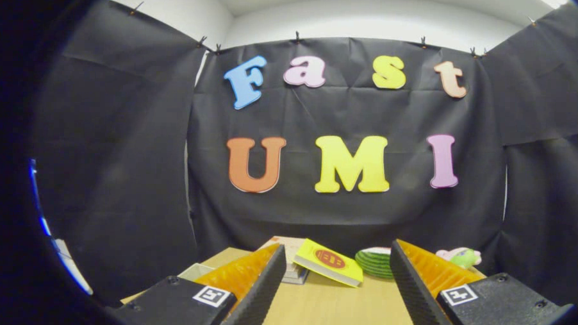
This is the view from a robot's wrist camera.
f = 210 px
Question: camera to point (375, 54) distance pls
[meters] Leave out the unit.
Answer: 0.947

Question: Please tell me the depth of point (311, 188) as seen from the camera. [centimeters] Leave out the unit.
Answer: 94.4

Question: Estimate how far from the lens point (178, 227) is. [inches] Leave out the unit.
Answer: 41.8

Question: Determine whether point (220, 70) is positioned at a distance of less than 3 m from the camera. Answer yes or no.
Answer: yes

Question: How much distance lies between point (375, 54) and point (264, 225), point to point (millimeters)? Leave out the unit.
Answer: 1184

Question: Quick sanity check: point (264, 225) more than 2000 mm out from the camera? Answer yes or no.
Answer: no

